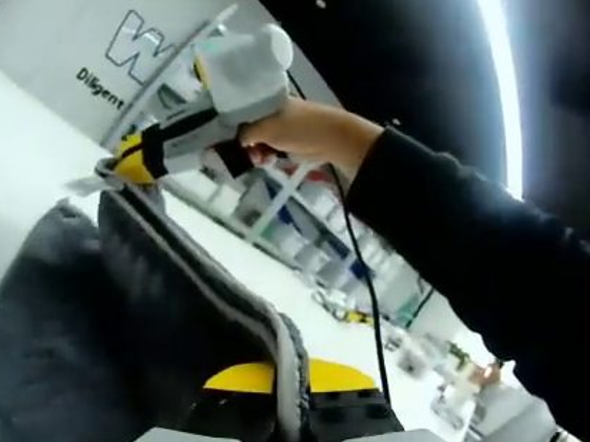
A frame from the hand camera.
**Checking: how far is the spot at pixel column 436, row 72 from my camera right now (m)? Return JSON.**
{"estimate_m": 2.416}

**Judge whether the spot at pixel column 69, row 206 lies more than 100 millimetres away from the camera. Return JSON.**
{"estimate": true}

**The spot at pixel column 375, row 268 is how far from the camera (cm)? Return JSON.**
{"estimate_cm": 431.4}

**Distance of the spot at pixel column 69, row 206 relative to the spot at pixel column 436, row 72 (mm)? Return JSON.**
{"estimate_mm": 3020}

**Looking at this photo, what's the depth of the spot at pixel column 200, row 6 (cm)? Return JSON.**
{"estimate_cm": 214.7}

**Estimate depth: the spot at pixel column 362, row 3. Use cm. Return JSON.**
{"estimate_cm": 210.7}

